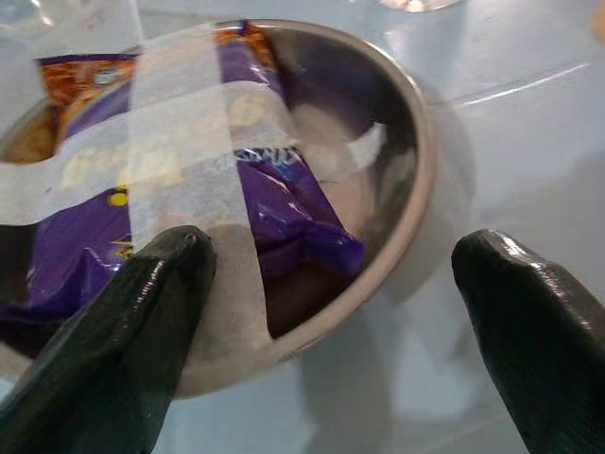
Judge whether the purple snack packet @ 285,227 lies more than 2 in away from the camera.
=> Yes
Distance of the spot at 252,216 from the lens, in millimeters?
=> 110 mm
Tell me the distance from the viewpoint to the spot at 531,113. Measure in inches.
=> 6.7 in
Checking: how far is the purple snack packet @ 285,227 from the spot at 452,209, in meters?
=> 0.072 m
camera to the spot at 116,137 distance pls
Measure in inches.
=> 5.3 in
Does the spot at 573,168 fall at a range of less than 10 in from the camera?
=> Yes
